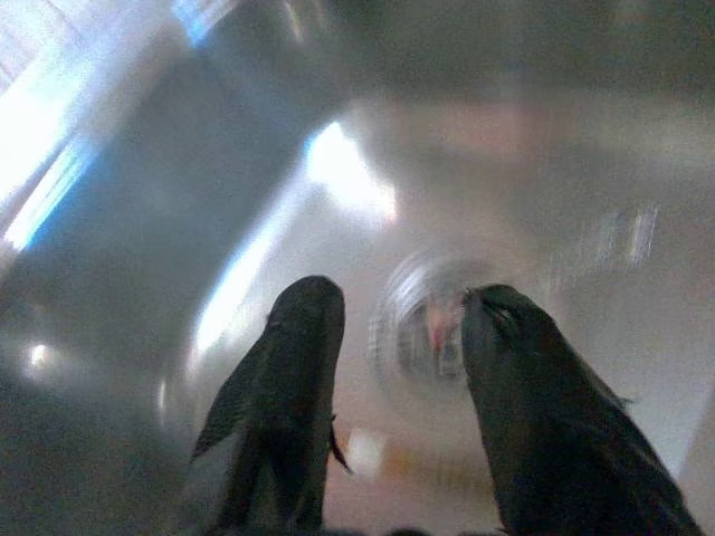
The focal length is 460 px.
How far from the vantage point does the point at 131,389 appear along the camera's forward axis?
28.9 centimetres

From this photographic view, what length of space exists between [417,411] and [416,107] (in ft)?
0.723

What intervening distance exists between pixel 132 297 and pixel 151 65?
14.9 centimetres

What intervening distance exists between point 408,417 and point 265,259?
167 mm

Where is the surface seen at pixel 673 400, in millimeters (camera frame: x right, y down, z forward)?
(145, 58, 206)

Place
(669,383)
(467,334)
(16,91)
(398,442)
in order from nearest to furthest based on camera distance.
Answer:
(467,334) < (669,383) < (398,442) < (16,91)

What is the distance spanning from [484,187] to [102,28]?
28.4cm

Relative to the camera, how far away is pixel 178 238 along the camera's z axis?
0.314 meters

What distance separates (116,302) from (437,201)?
0.226 meters

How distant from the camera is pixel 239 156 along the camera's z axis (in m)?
0.326

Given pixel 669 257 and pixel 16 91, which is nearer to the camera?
pixel 669 257

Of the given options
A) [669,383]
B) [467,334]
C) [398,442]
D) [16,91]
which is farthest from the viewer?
[16,91]

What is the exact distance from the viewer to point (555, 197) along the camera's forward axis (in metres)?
0.276

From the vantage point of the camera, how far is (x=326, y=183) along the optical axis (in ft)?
1.186

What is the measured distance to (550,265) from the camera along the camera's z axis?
0.864 feet

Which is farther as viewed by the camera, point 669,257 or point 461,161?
point 461,161

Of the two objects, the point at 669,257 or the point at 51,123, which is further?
the point at 51,123

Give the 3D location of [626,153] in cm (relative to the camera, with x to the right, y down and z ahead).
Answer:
(15.3, -6.9, 25.5)

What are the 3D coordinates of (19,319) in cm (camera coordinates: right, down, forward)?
(-19.2, 2.6, 25.1)

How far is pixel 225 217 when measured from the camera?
0.334 meters

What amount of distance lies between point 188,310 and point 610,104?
0.307m

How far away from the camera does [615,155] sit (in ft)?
0.850

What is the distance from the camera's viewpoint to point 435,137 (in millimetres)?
334
